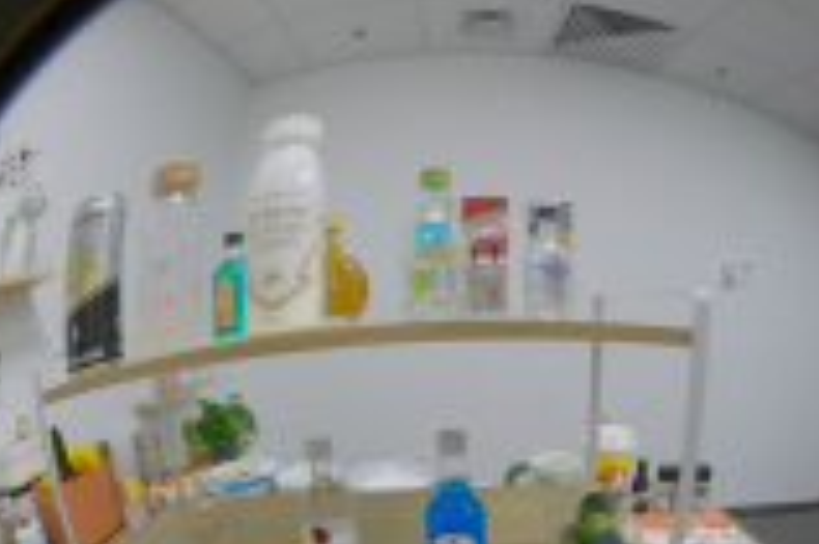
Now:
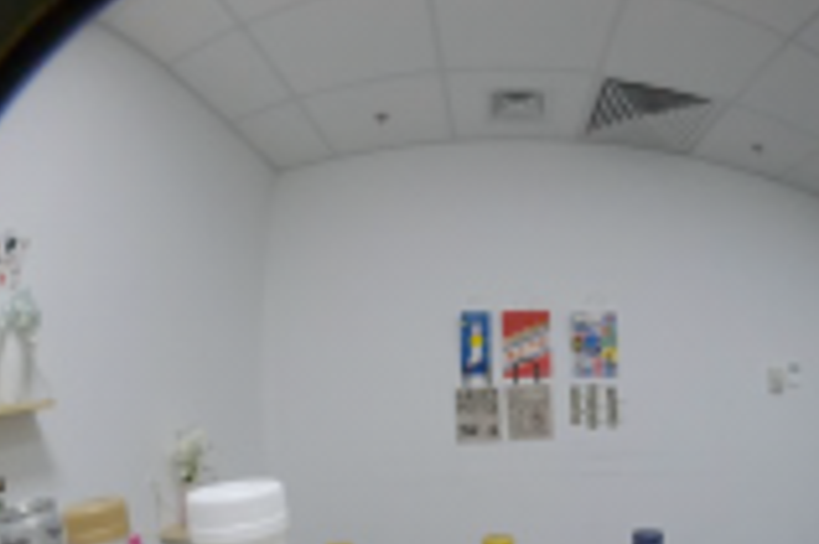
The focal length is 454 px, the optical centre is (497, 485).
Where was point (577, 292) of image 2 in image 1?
[536, 182]
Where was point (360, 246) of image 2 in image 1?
[330, 142]
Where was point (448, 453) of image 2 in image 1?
hidden
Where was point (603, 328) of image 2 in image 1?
[560, 215]
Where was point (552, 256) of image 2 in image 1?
[513, 150]
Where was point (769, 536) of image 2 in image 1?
[719, 422]
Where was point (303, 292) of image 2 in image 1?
hidden
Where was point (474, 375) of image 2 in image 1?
hidden
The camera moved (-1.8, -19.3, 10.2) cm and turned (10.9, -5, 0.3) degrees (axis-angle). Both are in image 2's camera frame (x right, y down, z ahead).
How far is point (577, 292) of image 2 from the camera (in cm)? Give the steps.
In image 1: (536, 182)
Lens distortion: too large to triangulate
Depth: about 183.1 cm
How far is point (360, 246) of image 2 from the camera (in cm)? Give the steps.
In image 1: (330, 142)
Lens distortion: too large to triangulate
Depth: about 178.5 cm
